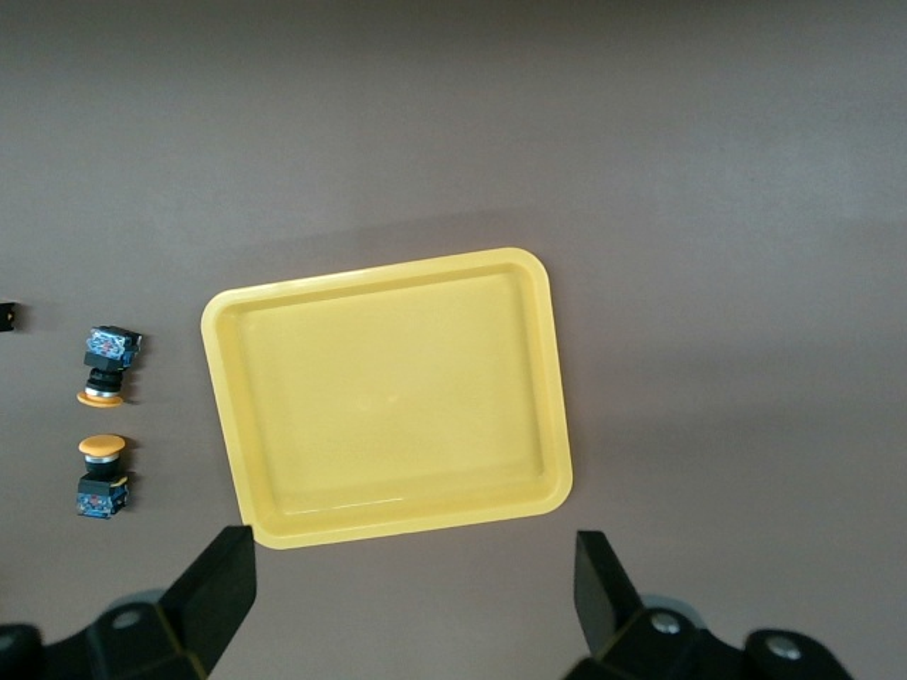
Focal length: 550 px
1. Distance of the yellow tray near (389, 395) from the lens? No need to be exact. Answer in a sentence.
The yellow tray near (389, 395) is at a depth of 22 in.
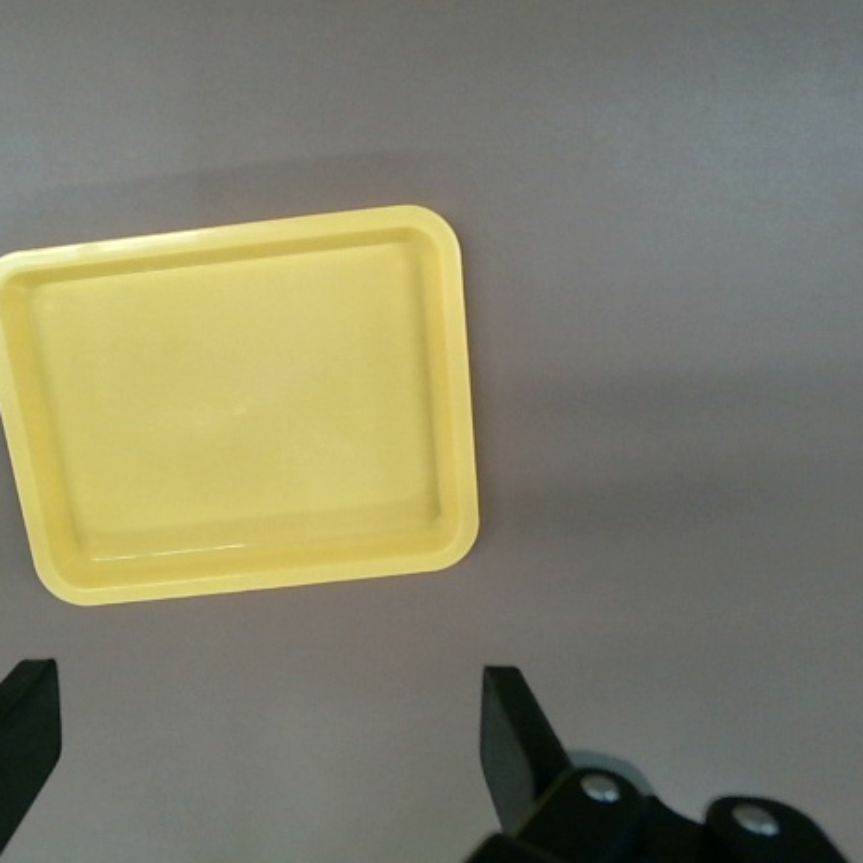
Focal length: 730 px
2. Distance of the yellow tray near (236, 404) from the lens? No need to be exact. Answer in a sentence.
The yellow tray near (236, 404) is at a depth of 21 in.
